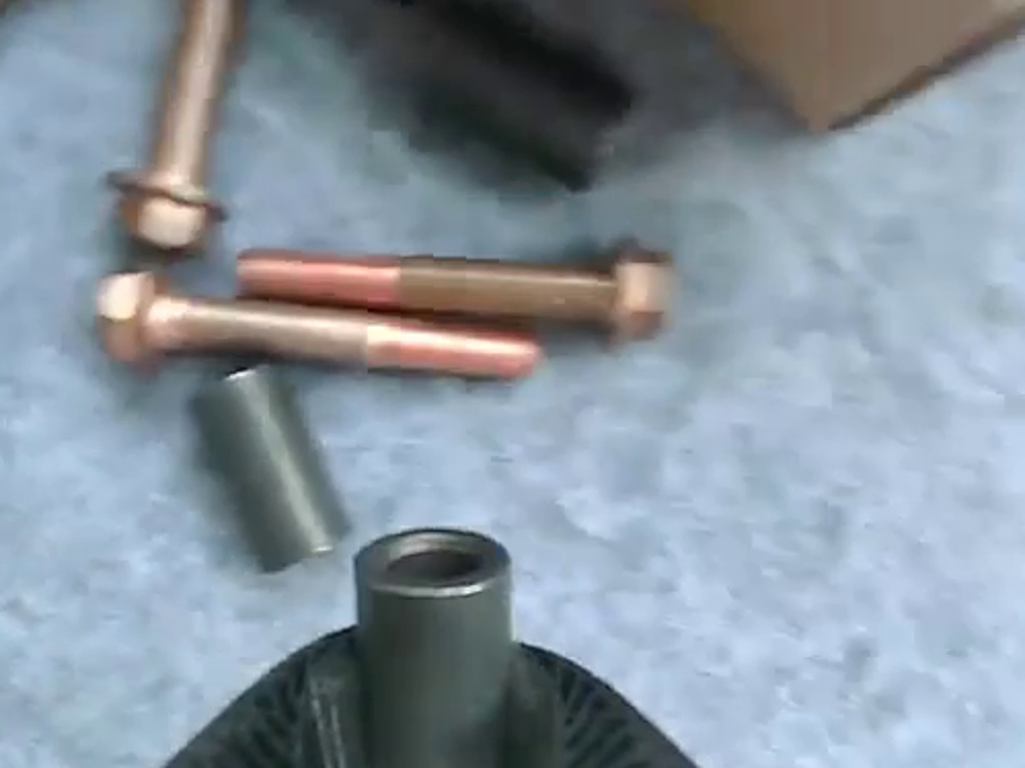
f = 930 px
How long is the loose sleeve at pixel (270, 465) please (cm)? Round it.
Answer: 4
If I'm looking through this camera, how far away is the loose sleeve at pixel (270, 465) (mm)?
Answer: 168
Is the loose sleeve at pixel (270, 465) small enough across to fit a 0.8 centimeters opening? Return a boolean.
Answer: false
